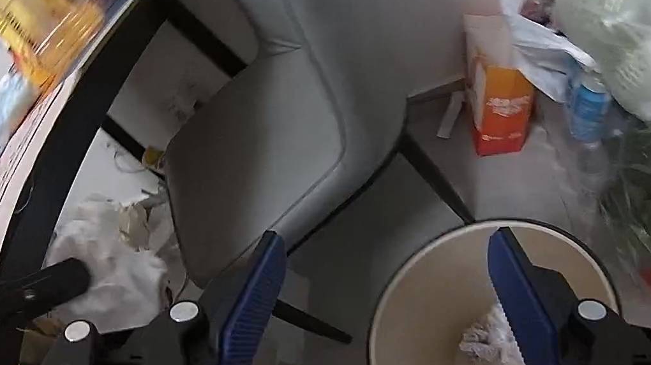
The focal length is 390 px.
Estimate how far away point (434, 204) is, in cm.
91.7
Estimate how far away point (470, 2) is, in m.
0.845
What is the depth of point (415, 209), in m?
0.930
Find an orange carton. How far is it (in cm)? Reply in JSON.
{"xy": [499, 91], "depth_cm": 76.4}
